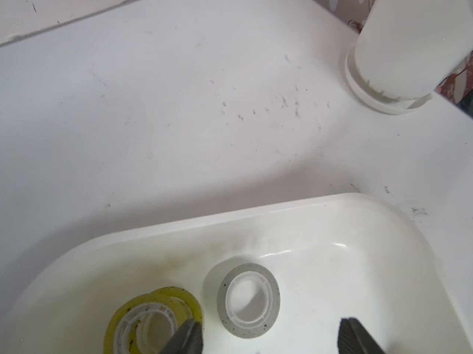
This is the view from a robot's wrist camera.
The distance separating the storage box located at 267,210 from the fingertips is 8cm.
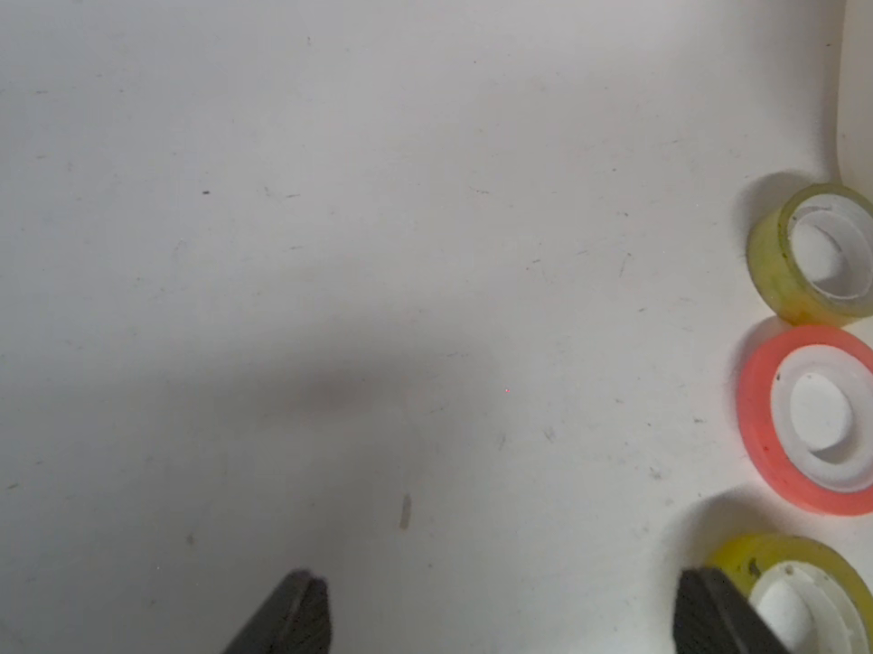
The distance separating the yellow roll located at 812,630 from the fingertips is 11cm.
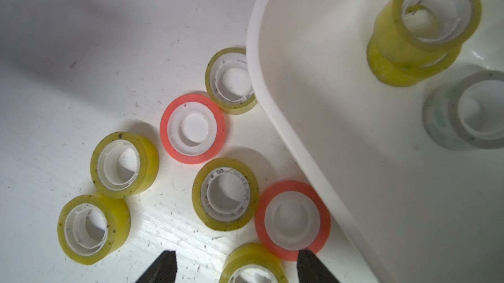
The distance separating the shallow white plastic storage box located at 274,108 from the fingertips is 7cm.
